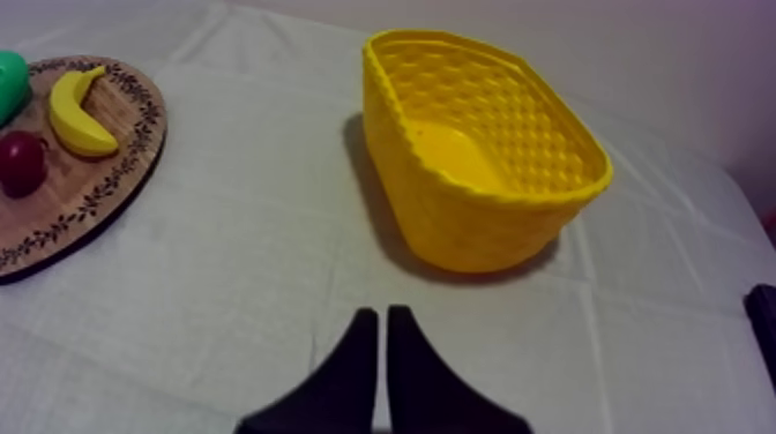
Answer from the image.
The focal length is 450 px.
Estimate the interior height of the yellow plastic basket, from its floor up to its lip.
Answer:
about 10.1 cm
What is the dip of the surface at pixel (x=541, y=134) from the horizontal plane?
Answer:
about 80 deg
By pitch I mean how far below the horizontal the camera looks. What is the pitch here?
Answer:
about 45 deg
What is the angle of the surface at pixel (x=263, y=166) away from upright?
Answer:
about 90 deg
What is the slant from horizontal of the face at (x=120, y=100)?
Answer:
about 9 deg
